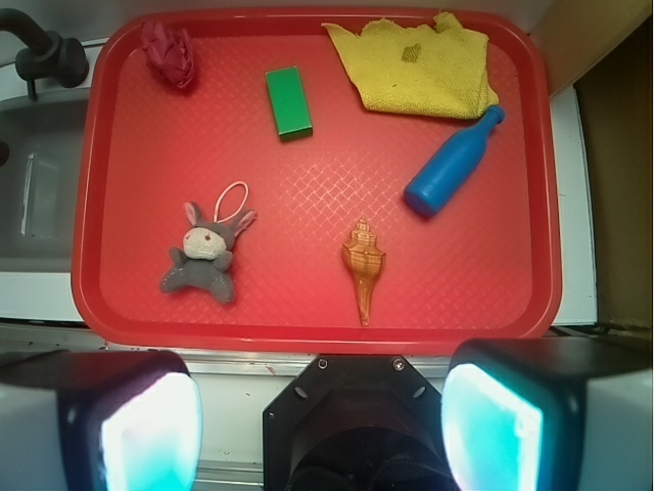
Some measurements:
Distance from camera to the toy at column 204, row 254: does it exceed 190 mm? yes
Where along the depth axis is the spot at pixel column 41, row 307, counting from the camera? 312 mm
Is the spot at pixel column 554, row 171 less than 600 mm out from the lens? yes
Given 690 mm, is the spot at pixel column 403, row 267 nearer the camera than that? yes
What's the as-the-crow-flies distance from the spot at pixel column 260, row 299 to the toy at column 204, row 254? 67 mm
